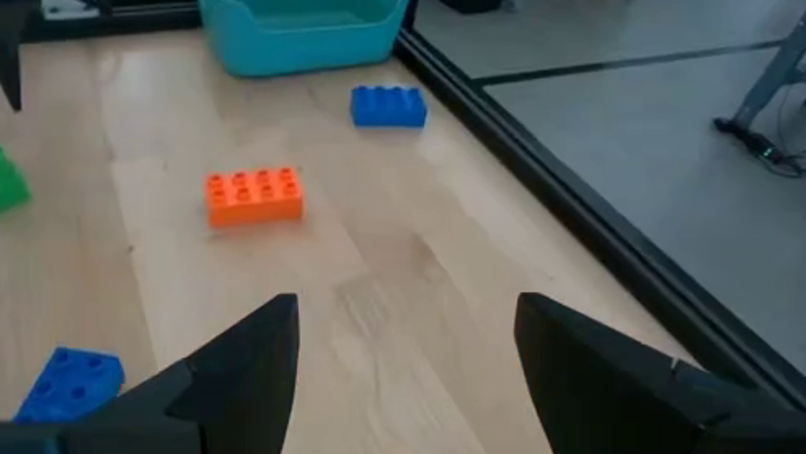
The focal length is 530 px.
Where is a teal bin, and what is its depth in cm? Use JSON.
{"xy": [301, 0], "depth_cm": 57.0}
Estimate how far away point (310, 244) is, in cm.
34.7
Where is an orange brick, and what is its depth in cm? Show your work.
Location: (258, 195)
Endpoints: (206, 202), (300, 190)
Apparent size = √((300 - 206)² + (202 - 190)²) = 95 px
True size ≈ 6.1 cm
Depth = focal length × true size / apparent size = 530 × 6.1 / 95 = 34.0 cm
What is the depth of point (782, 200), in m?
1.956
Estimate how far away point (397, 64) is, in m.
0.541
